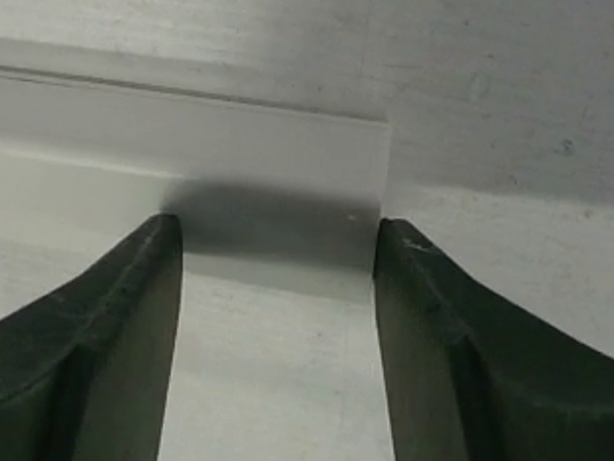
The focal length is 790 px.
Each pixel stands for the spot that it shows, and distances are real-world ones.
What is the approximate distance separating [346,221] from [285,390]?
0.303 feet

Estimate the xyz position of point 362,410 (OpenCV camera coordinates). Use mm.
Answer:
(15, 48, 218)

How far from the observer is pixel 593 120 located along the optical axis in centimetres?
14.6

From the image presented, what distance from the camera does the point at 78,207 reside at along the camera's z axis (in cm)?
15.3

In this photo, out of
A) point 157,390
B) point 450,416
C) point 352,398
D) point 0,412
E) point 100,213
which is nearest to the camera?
point 0,412

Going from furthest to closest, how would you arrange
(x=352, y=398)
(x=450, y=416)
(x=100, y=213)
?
(x=352, y=398) → (x=100, y=213) → (x=450, y=416)

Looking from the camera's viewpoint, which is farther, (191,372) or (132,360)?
(191,372)

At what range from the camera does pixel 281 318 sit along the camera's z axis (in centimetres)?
19.9

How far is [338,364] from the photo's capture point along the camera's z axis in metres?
0.207

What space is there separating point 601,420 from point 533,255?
0.127 meters

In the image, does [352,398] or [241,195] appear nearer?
[241,195]

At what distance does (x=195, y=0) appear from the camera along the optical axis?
0.472 feet

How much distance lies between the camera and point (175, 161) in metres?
0.142

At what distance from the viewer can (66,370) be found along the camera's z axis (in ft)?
0.258

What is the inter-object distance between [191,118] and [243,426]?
4.53 inches

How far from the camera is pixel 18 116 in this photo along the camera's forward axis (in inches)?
5.90

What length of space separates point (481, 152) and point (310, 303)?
0.199ft

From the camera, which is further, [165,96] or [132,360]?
[165,96]

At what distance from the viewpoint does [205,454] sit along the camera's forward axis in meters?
0.248

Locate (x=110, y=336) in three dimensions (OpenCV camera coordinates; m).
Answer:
(-0.023, 0.012, 0.094)

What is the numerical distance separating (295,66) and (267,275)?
4.1 centimetres

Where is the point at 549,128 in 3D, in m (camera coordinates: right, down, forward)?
(0.046, -0.020, 0.149)

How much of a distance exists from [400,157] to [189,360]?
0.093 m
